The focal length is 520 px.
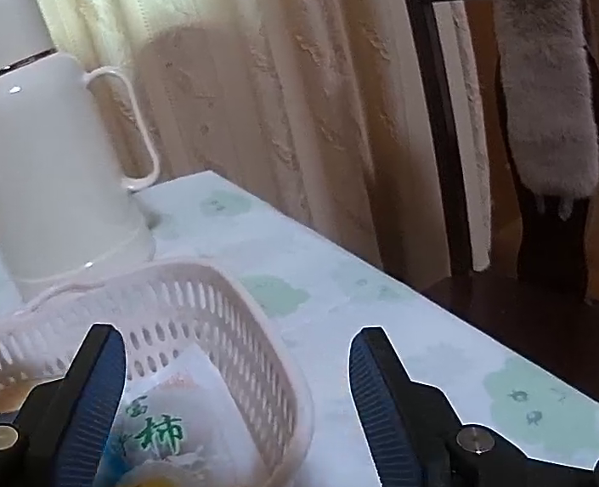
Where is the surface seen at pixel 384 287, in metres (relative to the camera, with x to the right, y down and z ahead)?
(0.053, 0.027, 0.320)

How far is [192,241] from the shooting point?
1.407ft

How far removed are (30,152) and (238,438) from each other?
0.248 meters

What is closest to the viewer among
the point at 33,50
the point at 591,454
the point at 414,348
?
the point at 591,454

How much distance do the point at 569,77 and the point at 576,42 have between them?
42 mm

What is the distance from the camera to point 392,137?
117.7 centimetres

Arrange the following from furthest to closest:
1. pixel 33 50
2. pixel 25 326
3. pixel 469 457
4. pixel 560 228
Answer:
pixel 560 228 → pixel 33 50 → pixel 25 326 → pixel 469 457

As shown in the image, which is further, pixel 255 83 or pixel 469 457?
pixel 255 83

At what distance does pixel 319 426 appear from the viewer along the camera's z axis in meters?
0.233

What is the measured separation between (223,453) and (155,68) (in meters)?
0.866

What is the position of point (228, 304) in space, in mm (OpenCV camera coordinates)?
(-30, 27, 225)

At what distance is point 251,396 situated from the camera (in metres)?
0.211

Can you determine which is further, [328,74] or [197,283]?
[328,74]

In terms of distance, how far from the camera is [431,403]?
9.3cm

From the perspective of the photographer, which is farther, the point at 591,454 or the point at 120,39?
the point at 120,39

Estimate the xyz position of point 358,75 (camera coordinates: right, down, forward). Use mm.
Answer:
(140, -382, 1154)

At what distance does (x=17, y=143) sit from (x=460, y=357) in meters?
0.312

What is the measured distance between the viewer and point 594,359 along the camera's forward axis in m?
0.586

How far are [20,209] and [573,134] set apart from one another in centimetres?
58.1

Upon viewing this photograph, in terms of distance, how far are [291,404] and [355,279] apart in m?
0.186

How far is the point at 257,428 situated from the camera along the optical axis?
0.205 metres

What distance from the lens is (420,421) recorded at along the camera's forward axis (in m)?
0.088

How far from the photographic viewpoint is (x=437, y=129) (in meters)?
0.751
